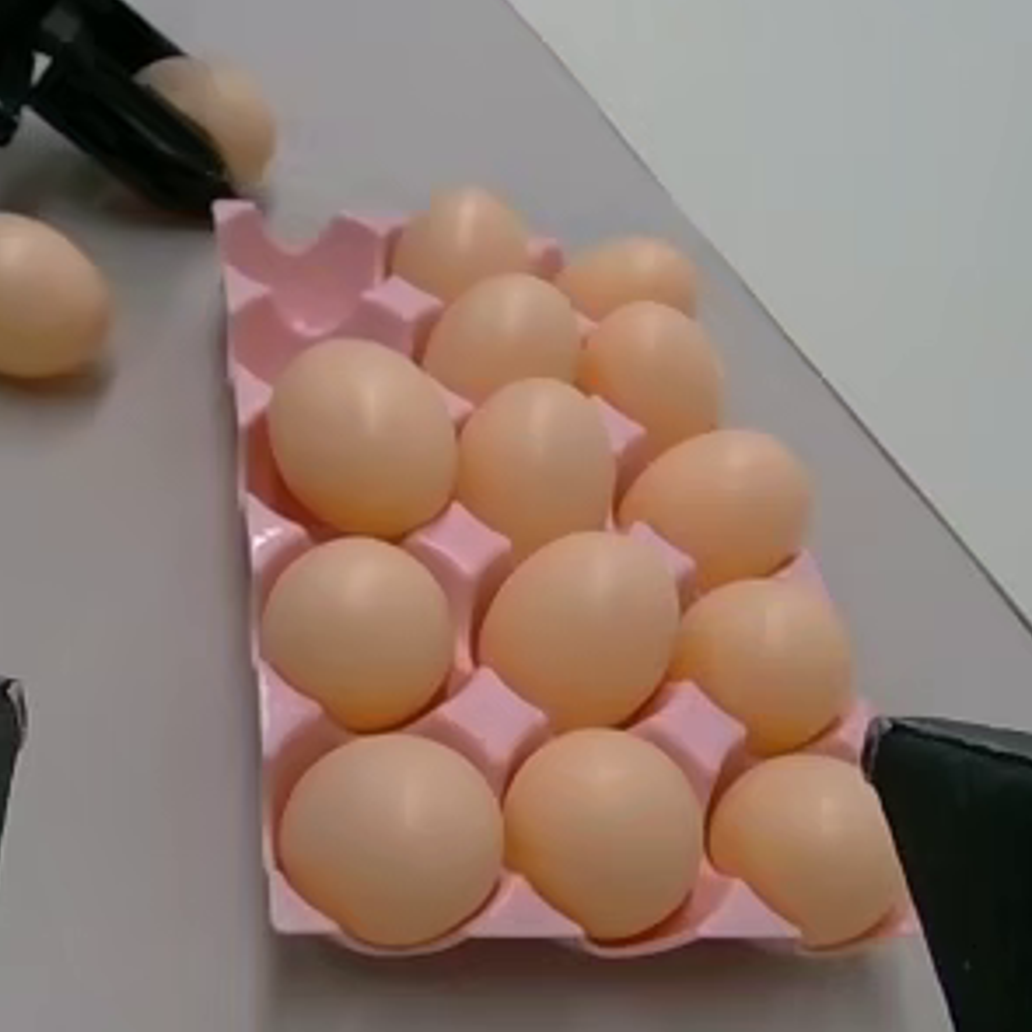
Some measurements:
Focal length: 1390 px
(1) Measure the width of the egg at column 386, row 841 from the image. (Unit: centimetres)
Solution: approximately 3.9 centimetres
